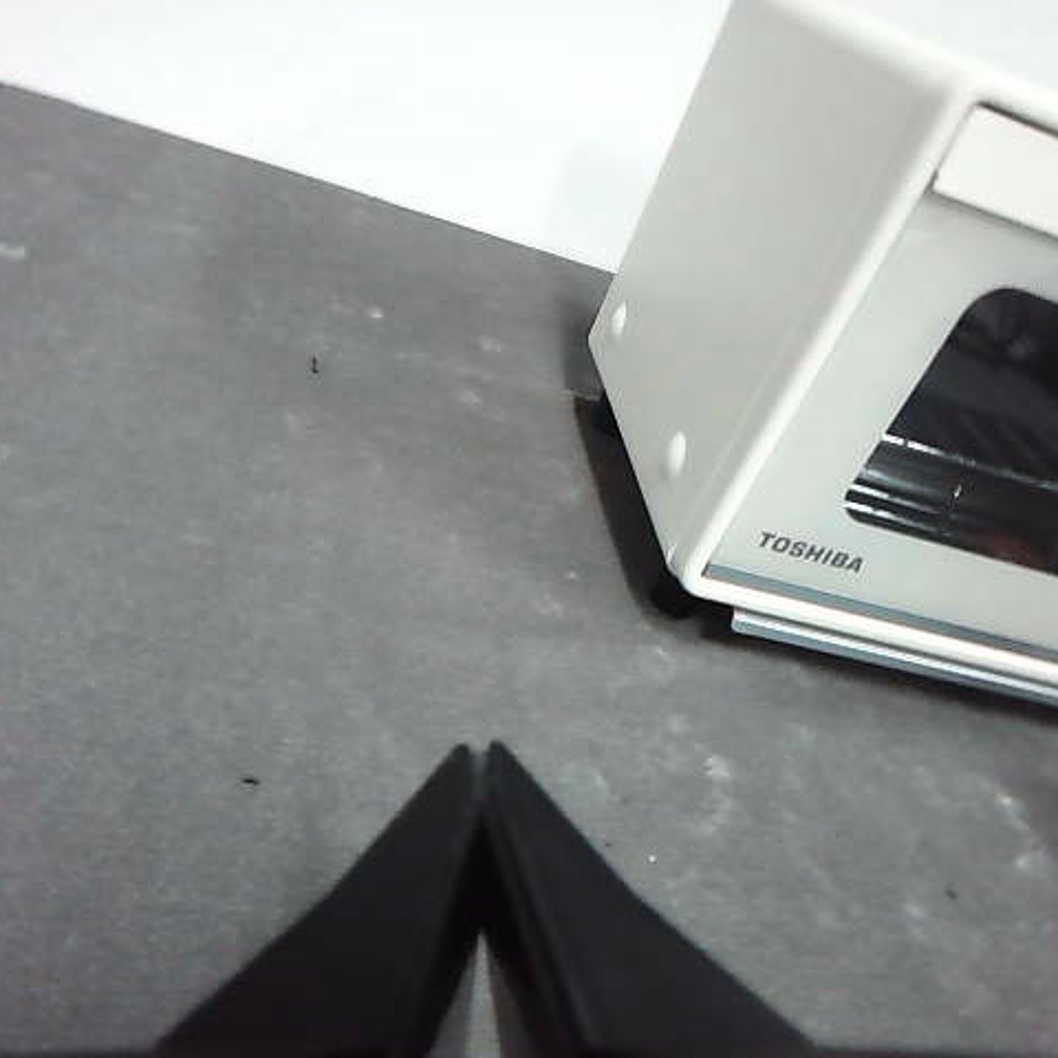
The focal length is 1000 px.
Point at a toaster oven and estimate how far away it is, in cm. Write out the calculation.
Position in the image: (878, 340)
Edges: (850, 654), (987, 66)
Size in the image = sqrt((987 - 850)**2 + (654 - 66)**2) = 604 px
True size ~ 20.2 cm
Depth = focal length * true size / size in the image = 1000 * 20.2 / 604 = 33.4 cm
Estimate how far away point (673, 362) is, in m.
0.403
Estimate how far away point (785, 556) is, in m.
0.355
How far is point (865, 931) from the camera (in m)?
0.293
